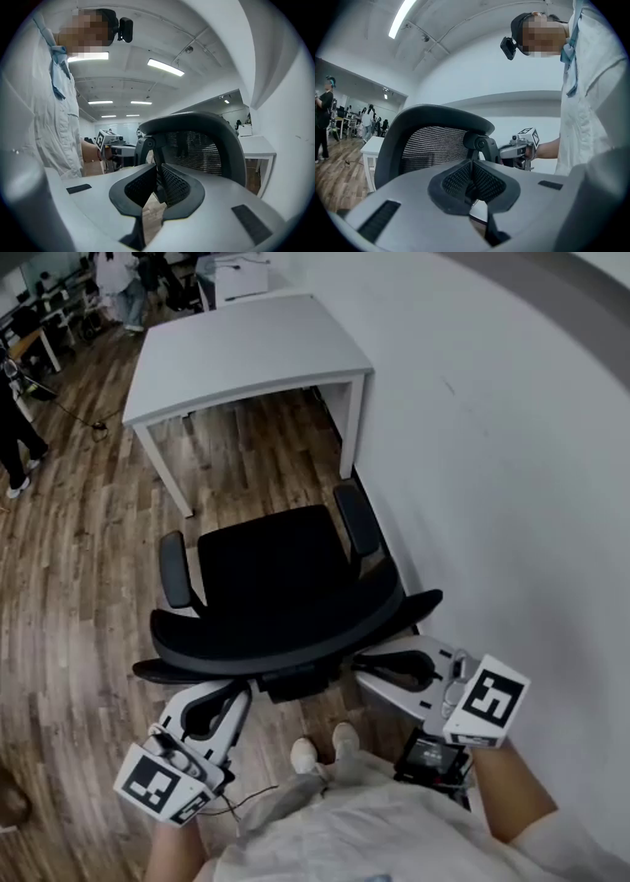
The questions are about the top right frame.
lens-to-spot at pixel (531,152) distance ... 18.7 centimetres
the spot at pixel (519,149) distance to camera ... 18.7 centimetres
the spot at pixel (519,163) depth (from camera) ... 19.8 centimetres
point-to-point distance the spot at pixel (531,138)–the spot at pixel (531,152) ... 4.2 centimetres
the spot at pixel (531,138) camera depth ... 19.6 centimetres
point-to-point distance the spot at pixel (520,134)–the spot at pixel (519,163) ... 9.8 centimetres
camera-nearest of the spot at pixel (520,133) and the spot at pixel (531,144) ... The spot at pixel (531,144)
